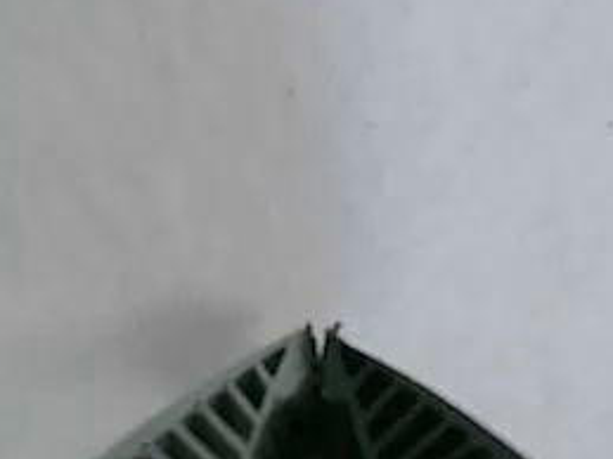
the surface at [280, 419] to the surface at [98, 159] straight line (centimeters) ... 4
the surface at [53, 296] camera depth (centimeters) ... 13
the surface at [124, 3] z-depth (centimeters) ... 12
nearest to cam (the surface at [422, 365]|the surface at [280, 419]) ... surface at [280, 419]
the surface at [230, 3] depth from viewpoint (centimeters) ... 12
